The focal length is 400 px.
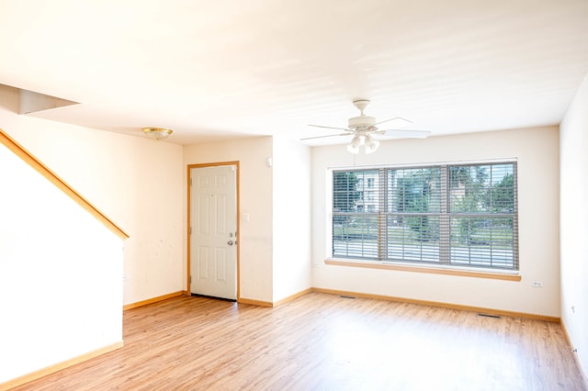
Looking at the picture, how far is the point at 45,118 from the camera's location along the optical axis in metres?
4.47

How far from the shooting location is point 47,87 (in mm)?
3203

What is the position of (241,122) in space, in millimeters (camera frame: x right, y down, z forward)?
(-600, -830, 4535)

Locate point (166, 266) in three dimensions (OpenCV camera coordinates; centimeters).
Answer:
(-188, 105, 591)

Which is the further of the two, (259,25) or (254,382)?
(254,382)

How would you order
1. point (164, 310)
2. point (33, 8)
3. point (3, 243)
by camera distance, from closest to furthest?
point (33, 8) < point (3, 243) < point (164, 310)

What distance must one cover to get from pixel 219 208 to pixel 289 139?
4.80 ft

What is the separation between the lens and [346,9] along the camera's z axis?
6.22 ft

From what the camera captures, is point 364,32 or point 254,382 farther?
point 254,382

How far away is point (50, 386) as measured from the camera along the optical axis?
9.99ft

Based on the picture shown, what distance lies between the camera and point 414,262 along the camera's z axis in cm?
570

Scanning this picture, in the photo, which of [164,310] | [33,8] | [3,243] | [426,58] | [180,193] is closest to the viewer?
[33,8]

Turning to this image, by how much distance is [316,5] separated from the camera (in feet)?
6.10

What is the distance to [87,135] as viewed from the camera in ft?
16.2

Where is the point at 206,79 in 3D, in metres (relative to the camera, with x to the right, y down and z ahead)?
(-0.65, -0.86, 2.96)

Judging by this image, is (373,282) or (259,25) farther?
(373,282)

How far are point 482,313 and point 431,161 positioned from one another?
2.07m

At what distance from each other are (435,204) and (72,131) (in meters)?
4.77

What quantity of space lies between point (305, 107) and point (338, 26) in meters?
1.76

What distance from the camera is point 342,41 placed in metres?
2.28

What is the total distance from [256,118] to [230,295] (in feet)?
8.90

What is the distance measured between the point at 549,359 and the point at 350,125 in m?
2.75

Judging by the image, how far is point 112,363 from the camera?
3498 millimetres
